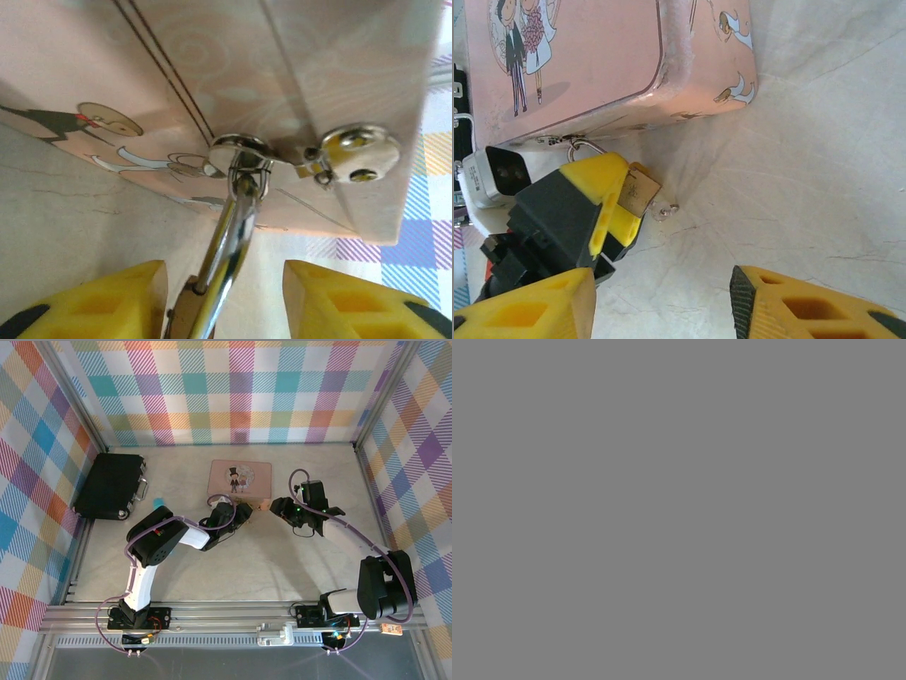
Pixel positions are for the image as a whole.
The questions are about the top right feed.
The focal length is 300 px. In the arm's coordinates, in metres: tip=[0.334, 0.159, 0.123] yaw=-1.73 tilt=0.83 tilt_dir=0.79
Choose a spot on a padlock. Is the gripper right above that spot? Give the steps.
Padlock: at (640, 191)
Going straight down, the gripper lands at: (788, 226)
Offset right in the image: about -0.102 m
Offset up in the image: about 0.017 m
Image right, in the arm's axes = (cos(yaw), sin(yaw)) = (cos(-1.73), sin(-1.73)) = (-0.159, -0.987)
Image up, in the arm's axes = (-sin(yaw), cos(yaw)) = (0.987, -0.159)
Move = offset right * image right + offset up * image up = -0.102 * (-0.159, -0.987) + 0.017 * (0.987, -0.159) = (0.033, 0.098) m
Goal = tip + move = (0.334, 0.159) + (0.033, 0.098) = (0.367, 0.257) m
Distance to move = sqrt(0.033^2 + 0.098^2) = 0.103 m
Lined up (within 0.02 m)? 0.103 >= 0.02, so no
